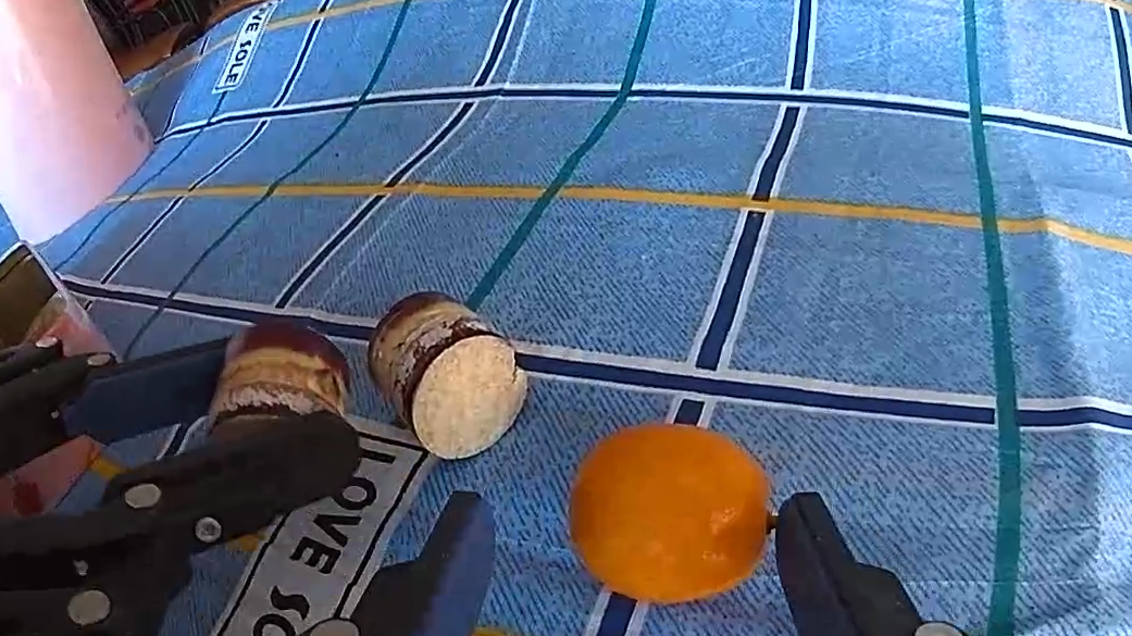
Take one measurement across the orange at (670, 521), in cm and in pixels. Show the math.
Actual span ≈ 3.4 cm
Endpoints: (670, 423), (670, 605)
Span in pixels = 605 − 423 = 182 px
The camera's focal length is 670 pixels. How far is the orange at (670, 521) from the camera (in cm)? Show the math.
Depth = focal length × actual span ÷ span in pixels = 670 × 3.4 ÷ 182 = 12.5 cm
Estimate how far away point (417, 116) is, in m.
0.312
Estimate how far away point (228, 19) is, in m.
0.422
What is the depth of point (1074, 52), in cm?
23.3
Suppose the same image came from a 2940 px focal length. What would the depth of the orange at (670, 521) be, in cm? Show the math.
Depth = focal length × actual span ÷ span in pixels = 2940 × 3.4 ÷ 182 = 54.9 cm
